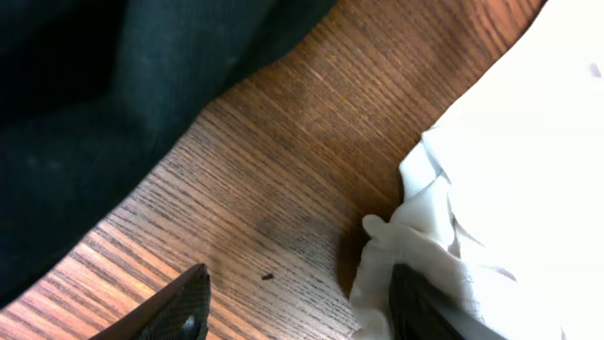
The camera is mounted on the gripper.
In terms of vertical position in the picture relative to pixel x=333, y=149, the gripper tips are further down.
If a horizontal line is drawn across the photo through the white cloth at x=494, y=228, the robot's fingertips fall below it.
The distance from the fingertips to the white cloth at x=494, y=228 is 7 centimetres.
